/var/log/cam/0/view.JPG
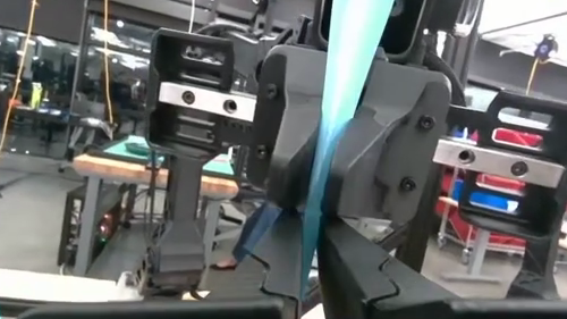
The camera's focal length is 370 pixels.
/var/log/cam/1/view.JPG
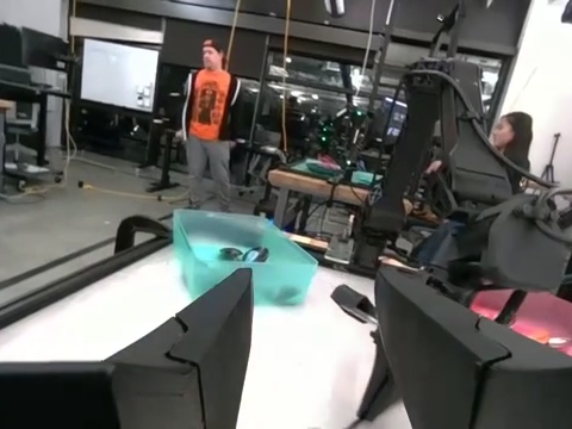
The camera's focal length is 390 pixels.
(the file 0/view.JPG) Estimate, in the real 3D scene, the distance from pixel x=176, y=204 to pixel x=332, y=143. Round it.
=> Around 0.44m.
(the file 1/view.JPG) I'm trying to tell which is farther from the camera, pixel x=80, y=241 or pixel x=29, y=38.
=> Pixel x=29, y=38.
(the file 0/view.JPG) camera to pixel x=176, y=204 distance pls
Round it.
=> Around 0.50m.
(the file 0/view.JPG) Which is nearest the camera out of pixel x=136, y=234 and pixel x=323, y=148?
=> Pixel x=323, y=148.
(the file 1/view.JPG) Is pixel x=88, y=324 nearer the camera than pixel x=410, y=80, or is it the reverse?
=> Pixel x=88, y=324.
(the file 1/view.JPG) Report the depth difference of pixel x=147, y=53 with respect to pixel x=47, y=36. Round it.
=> Around 1.46m.
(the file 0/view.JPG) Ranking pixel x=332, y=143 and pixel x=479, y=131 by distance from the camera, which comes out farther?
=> Pixel x=479, y=131.
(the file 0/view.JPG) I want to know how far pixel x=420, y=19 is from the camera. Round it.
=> Around 0.16m.
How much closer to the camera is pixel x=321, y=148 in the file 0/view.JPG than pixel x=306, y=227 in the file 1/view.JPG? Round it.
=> 2.96m.
